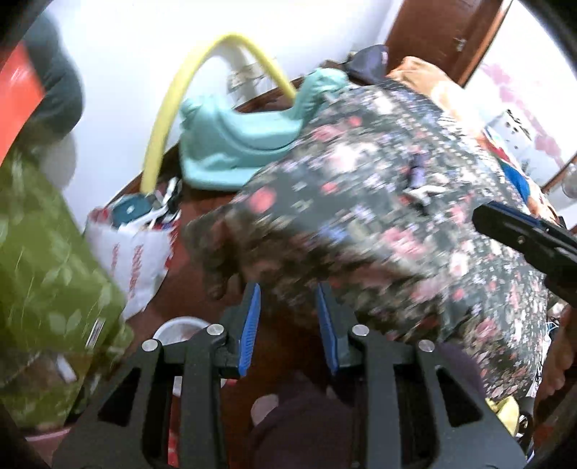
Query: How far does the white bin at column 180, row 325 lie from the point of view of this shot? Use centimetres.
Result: 43.2 cm
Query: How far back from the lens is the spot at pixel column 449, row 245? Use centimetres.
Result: 24.2 cm
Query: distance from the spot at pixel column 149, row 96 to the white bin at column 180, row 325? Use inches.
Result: 26.7 in
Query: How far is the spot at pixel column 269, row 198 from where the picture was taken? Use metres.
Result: 0.230 m
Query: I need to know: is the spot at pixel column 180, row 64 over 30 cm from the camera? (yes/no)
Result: yes
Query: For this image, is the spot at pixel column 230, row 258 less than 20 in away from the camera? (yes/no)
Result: yes
